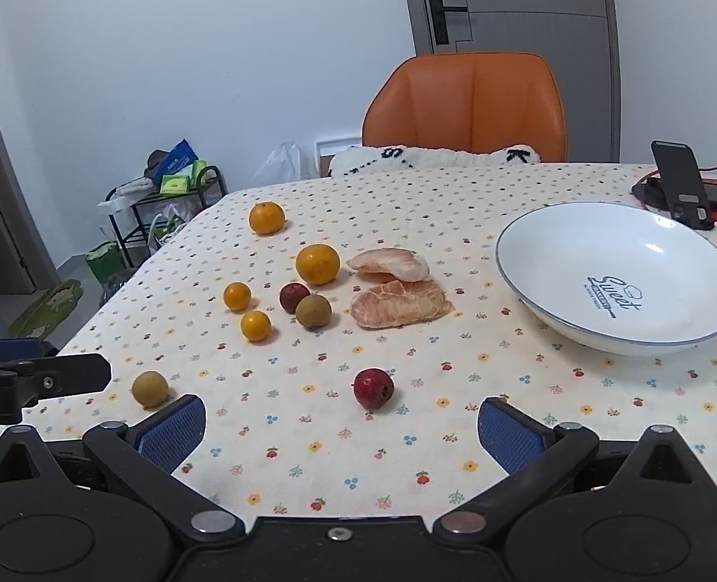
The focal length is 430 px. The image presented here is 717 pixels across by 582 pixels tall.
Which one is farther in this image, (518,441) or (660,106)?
(660,106)

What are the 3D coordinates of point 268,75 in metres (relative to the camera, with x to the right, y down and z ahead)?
(-0.390, -0.958, 1.691)

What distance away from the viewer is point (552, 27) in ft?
4.50

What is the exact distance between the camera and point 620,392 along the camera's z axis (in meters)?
0.22

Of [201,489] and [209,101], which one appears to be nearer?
[201,489]

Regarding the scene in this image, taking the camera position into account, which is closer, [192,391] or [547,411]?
[547,411]

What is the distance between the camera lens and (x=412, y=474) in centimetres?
21.0

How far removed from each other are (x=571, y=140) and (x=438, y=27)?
2.442ft

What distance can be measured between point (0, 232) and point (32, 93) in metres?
0.96

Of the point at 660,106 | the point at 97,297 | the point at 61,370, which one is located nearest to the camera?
the point at 61,370

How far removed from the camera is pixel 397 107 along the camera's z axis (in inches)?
36.14

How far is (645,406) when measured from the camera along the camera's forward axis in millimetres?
210

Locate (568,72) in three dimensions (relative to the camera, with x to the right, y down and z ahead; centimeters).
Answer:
(89.0, -91.4, 146.5)

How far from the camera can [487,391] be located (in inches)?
9.84

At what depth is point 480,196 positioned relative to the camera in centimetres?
50.2

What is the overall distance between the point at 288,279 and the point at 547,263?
23.8 cm

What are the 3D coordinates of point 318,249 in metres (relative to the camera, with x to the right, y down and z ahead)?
(-0.035, -0.036, 0.375)

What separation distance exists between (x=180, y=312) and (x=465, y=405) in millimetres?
279

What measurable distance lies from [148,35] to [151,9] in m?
0.14

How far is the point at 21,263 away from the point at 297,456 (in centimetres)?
303.9

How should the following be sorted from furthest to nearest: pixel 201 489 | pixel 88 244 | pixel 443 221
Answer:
pixel 88 244 → pixel 443 221 → pixel 201 489

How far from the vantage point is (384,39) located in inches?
60.80

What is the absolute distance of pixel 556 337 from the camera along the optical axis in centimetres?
27.8
